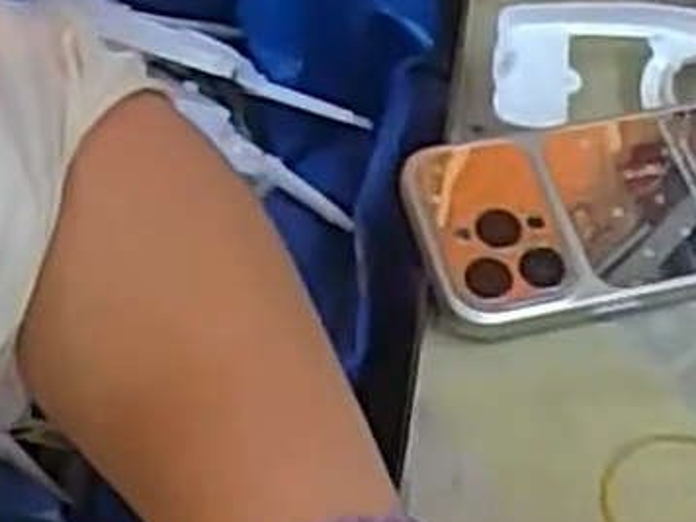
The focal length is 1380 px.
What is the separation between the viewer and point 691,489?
1.411 feet

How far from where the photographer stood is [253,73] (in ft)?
2.059

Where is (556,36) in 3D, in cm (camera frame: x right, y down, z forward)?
(8.1, -8.7, 52.8)

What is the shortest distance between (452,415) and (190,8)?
287 mm

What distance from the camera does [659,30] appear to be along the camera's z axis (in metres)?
0.537

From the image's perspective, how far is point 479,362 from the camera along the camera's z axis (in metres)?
0.460

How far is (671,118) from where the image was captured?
0.500 meters

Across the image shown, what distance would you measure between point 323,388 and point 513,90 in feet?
0.682

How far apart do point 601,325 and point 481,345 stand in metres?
0.042

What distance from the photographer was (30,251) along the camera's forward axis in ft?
1.156

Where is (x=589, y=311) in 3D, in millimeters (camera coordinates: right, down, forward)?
(81, 17, 464)

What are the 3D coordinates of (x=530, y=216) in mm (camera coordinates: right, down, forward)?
(63, -16, 473)

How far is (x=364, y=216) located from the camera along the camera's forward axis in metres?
0.563

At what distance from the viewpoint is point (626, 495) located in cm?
43.0

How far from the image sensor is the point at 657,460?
0.437 metres

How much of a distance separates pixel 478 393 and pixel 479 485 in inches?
1.20
